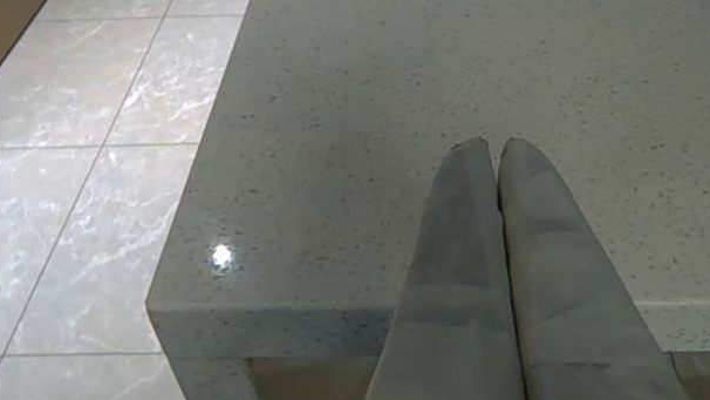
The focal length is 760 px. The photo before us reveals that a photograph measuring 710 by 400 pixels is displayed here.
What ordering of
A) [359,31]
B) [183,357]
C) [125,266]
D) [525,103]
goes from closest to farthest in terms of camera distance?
1. [183,357]
2. [525,103]
3. [359,31]
4. [125,266]

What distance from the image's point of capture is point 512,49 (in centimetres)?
52.6

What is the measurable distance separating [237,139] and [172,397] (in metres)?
1.000

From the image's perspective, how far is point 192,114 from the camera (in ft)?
6.595

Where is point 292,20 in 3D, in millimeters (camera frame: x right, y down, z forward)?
(-44, -134, 579)

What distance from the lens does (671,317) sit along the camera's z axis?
358 mm

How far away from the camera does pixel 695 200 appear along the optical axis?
0.404 metres

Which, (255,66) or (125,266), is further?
(125,266)

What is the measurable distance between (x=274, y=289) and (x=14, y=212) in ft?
5.141

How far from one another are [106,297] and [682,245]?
1362 mm

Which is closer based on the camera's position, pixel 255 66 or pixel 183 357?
pixel 183 357

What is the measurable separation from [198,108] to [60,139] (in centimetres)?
34.3

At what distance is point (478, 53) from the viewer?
0.527m

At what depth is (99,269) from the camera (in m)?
1.621

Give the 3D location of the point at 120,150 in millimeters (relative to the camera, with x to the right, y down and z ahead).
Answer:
(-563, -120, 1921)

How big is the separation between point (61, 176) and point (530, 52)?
5.149 ft

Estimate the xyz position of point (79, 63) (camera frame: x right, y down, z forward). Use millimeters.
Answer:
(-775, -387, 2256)

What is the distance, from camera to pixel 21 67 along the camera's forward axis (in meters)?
2.264

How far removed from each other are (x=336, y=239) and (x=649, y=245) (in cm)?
16.3

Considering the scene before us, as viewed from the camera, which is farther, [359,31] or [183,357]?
[359,31]

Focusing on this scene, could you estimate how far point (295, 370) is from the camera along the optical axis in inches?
16.76

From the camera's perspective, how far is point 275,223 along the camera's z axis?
1.367ft

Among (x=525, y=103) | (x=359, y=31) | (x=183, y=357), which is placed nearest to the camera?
(x=183, y=357)
